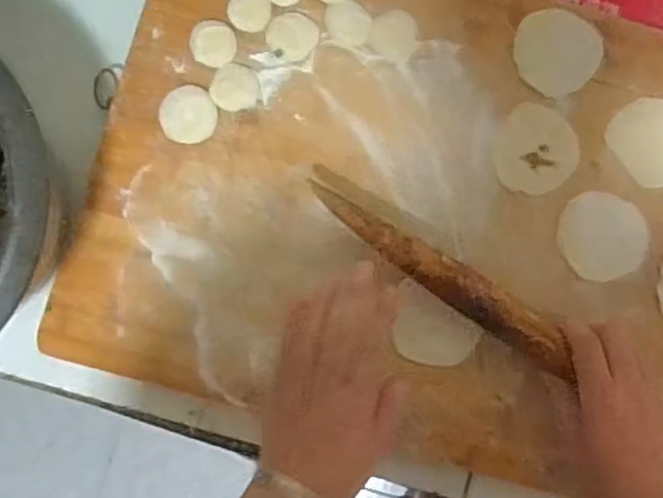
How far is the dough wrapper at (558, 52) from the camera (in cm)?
51.3
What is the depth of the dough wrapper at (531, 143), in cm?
51.3
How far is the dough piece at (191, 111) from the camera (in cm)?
48.8
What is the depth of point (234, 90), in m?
0.49
